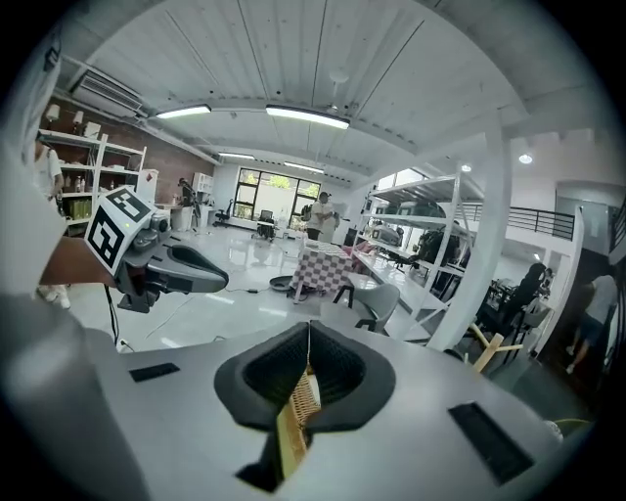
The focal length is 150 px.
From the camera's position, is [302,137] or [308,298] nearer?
[308,298]

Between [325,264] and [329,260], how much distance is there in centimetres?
6.7

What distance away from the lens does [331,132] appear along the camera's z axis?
8.076ft

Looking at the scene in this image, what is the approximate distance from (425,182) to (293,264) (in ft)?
9.158

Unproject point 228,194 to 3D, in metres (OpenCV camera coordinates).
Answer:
(-3.191, -2.042, 5.028)

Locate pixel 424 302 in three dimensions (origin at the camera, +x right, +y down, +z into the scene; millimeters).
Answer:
(1194, 584, 1290)

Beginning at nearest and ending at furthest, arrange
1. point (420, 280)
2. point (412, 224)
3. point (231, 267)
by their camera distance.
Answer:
point (412, 224)
point (231, 267)
point (420, 280)

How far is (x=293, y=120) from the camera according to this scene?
226.0 centimetres

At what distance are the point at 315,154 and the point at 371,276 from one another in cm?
341.0

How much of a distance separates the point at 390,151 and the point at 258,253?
3.676 metres

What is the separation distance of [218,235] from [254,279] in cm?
272.0

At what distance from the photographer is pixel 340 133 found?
2.419 metres

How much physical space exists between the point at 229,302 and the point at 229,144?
4182 millimetres

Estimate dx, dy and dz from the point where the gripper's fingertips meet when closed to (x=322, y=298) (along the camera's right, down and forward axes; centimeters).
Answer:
(15.9, 71.5, 203.8)

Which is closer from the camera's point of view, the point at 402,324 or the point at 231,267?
the point at 402,324

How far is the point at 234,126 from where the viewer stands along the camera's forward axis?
259.5 cm

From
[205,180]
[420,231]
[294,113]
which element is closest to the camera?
[294,113]

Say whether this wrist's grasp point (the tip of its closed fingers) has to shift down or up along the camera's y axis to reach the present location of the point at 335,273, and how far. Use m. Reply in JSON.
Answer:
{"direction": "down", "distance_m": 0.265}

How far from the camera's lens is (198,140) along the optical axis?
10.403ft

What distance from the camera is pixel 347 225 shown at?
5488mm

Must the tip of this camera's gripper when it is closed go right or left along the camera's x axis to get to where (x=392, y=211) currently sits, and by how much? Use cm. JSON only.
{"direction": "right", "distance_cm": 128.5}

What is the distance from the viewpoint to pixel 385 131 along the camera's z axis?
6.302 feet

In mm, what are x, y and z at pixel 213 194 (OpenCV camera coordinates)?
(-3841, -2091, 4976)

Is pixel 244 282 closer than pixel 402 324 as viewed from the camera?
No

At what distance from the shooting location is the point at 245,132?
9.414 feet

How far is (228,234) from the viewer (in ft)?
14.468

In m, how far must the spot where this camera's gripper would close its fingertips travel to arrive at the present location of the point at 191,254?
0.195
